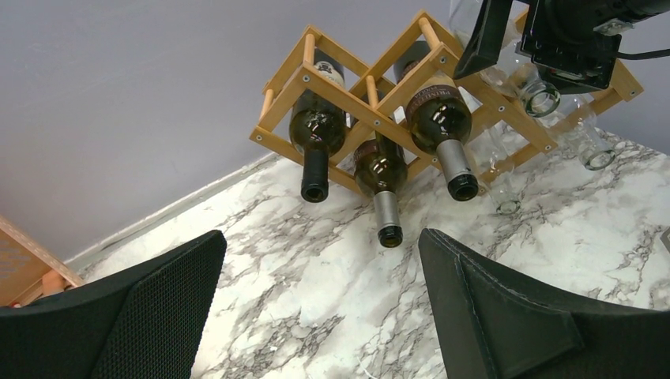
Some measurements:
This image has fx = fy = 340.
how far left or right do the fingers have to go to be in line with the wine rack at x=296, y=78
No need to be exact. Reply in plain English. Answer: Maybe 37 millimetres left.
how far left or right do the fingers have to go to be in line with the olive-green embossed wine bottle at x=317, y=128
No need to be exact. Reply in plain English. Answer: Maybe 16 millimetres left.
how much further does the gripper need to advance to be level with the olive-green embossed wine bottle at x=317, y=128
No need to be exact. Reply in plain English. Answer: That'd be 246 millimetres.
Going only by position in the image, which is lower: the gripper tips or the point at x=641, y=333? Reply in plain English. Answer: In the image, the point at x=641, y=333 appears lower than the gripper tips.
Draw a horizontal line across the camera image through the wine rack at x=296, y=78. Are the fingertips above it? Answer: No.
